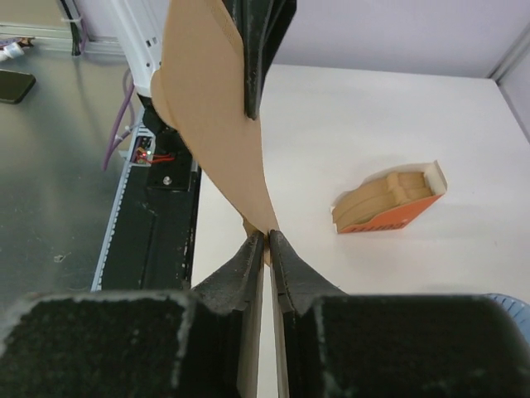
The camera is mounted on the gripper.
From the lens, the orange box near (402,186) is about 47.3 cm away.
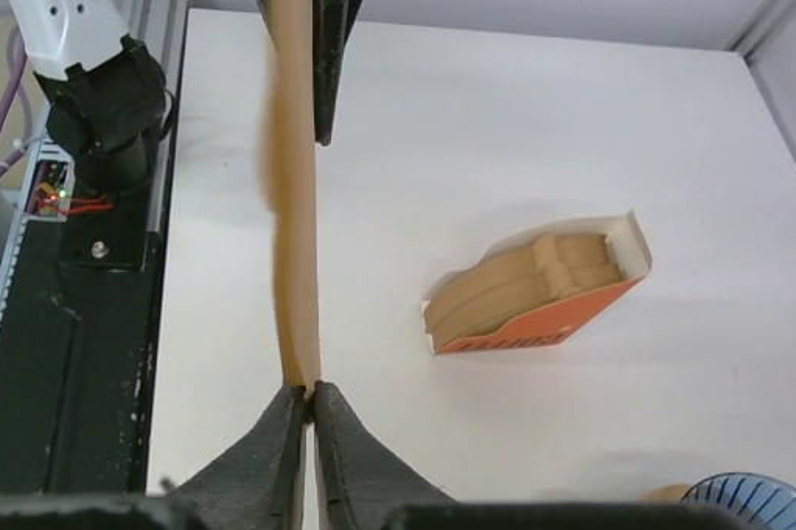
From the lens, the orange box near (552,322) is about 48.7 cm away.
